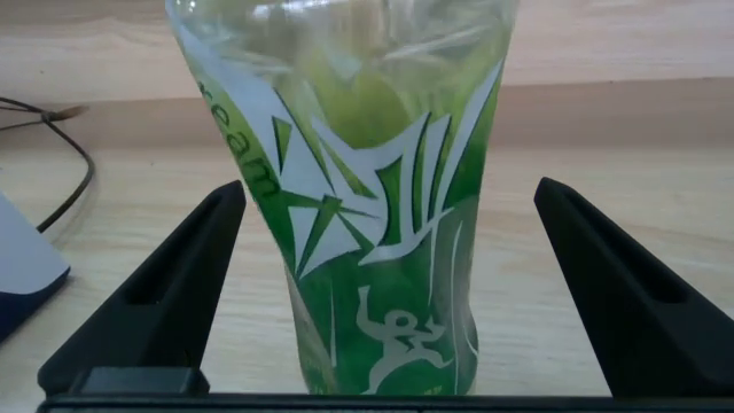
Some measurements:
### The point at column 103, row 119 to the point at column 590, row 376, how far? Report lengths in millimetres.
It's about 526 mm.

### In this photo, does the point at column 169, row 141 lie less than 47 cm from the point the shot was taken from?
yep

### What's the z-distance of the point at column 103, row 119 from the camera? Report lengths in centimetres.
About 44.3 cm from the camera.

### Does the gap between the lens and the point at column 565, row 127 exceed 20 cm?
yep

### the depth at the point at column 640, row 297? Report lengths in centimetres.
Looks like 7.5 cm.

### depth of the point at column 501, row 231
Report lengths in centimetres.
I'd say 21.6 cm.

